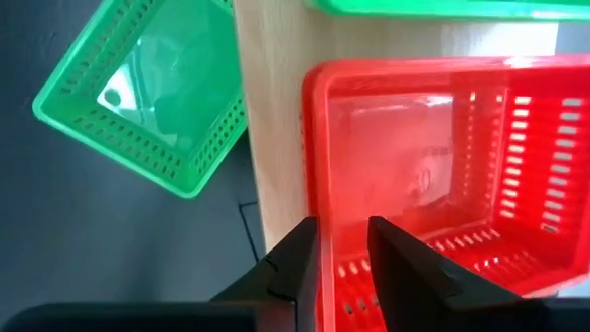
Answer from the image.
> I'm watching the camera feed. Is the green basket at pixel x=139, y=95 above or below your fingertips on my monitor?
Above.
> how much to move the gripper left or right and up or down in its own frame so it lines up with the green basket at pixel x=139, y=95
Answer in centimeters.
Left: 15.8 cm, up: 2.6 cm.
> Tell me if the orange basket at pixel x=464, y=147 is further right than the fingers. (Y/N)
Y.
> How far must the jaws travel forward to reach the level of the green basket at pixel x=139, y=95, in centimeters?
About 17.7 cm.
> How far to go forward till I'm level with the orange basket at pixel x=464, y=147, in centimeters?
About 8.6 cm.
